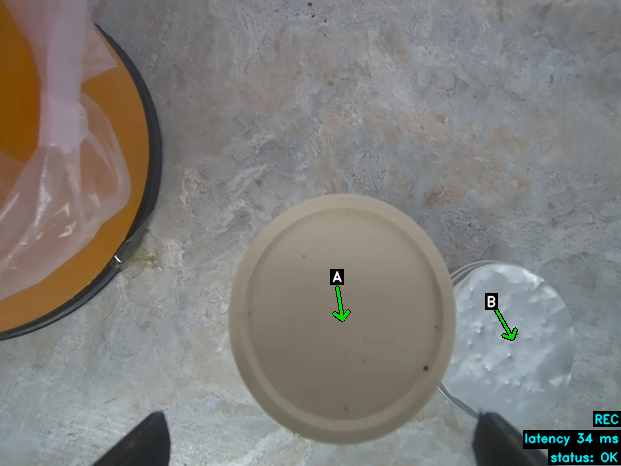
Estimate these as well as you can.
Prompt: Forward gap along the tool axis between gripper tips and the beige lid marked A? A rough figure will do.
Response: 0.03 metres

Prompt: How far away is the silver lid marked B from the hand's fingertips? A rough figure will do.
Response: 0.13 metres

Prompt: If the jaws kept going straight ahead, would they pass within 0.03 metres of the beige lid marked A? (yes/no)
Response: yes

